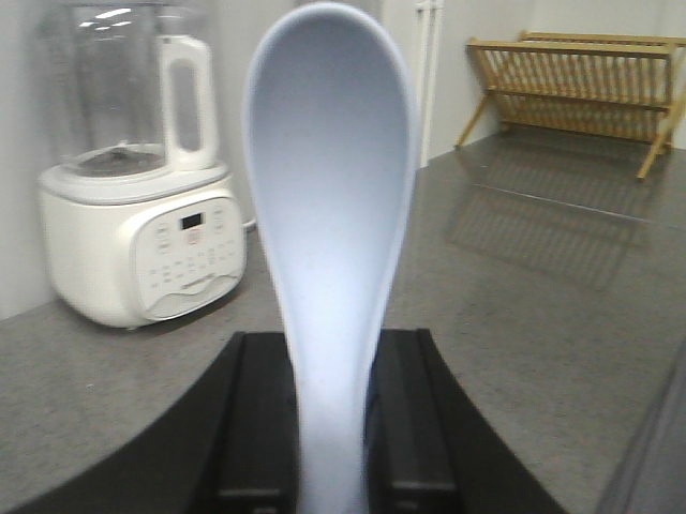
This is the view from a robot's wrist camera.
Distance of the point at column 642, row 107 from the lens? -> 117.3 centimeters
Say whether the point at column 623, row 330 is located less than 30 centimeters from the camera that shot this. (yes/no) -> No
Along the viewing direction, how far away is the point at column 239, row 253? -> 66.7 centimeters
